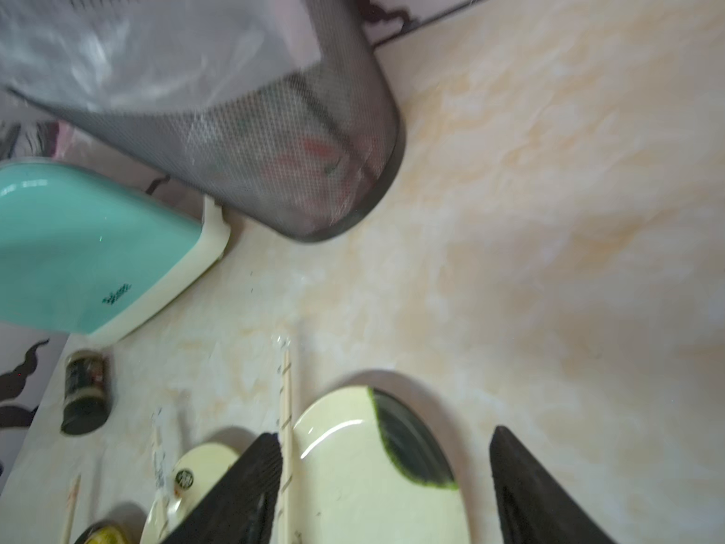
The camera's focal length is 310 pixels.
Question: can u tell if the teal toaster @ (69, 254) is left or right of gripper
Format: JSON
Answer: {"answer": "left"}

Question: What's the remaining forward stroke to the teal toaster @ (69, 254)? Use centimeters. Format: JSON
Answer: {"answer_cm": 22.6}

